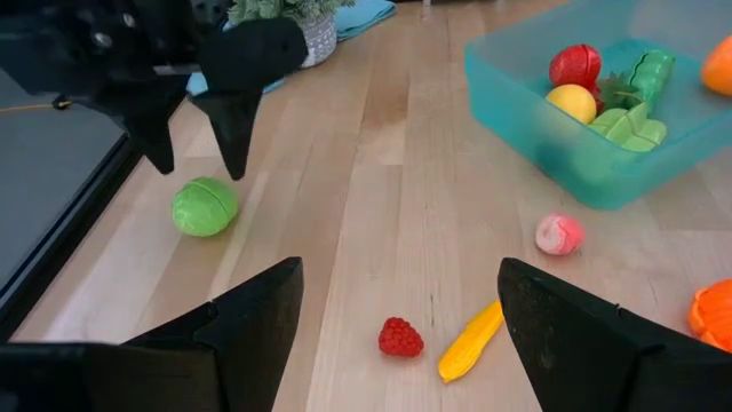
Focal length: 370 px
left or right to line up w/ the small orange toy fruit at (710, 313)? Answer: right
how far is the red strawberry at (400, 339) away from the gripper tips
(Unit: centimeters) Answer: 12.5
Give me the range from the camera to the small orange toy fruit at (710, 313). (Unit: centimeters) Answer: 20.5
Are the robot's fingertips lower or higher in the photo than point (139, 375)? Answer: higher
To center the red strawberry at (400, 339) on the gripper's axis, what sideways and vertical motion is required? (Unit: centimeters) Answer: 0.8 to the right / 9.2 down
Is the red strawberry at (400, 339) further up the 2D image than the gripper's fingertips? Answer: no
